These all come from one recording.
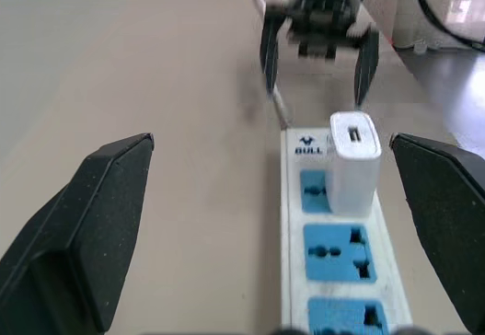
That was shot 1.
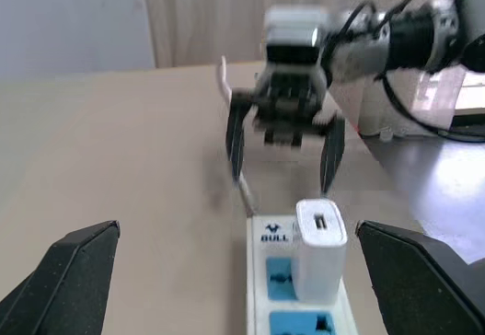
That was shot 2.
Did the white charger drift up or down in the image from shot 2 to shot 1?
up

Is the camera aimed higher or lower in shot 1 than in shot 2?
lower

